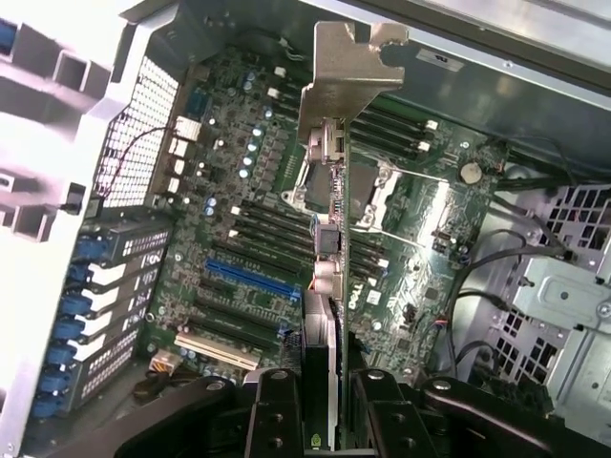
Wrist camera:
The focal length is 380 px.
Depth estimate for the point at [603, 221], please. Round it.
0.30 metres
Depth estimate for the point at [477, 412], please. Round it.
0.09 metres
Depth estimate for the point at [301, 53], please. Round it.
0.32 metres
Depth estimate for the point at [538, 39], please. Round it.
0.36 metres
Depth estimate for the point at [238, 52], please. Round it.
0.36 metres
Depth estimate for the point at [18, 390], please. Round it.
0.23 metres
